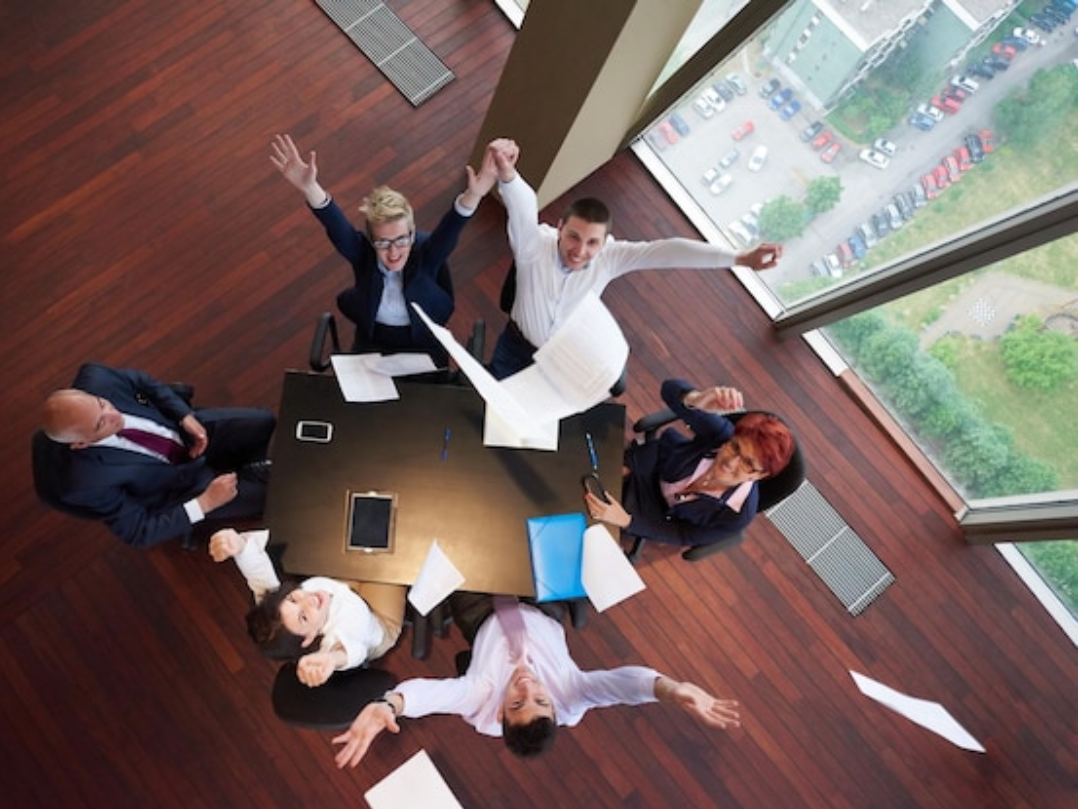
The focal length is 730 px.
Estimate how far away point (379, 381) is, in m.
2.705
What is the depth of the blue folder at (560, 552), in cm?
251.0
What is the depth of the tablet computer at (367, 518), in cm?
249.4
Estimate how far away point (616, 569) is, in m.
2.529
